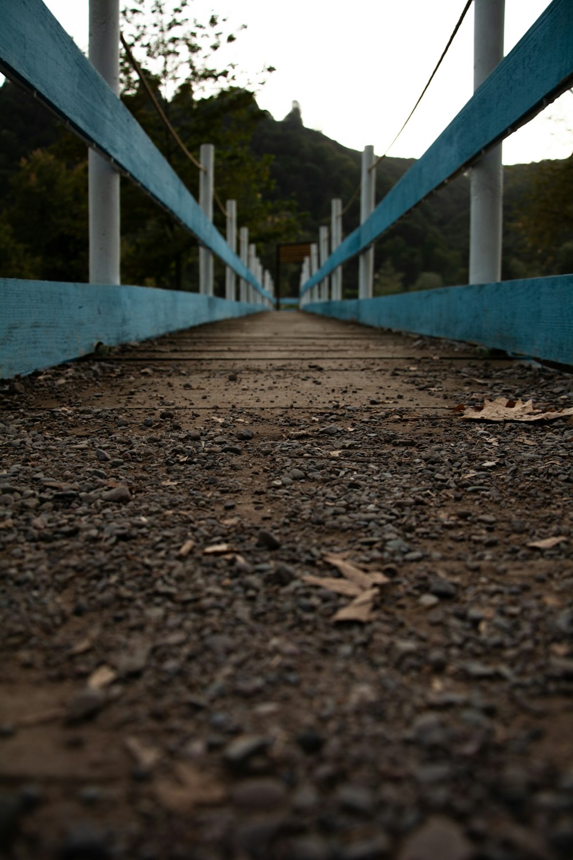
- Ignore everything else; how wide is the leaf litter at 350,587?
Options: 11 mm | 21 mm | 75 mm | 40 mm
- 40 mm
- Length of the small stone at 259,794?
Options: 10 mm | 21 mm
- 21 mm
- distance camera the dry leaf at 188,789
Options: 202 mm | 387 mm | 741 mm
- 387 mm
